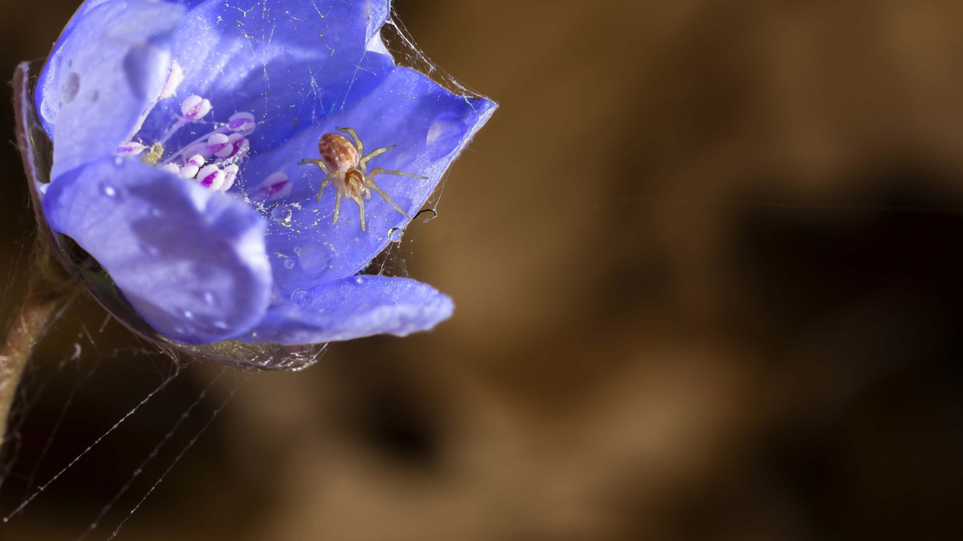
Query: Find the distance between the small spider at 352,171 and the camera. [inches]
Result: It's 1.9 inches away.
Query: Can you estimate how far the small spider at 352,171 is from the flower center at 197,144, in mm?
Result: Straight line: 7 millimetres.
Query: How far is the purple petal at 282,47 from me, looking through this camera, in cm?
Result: Maybe 5.0 centimetres.
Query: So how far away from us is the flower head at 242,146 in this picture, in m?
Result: I'd say 0.051 metres.
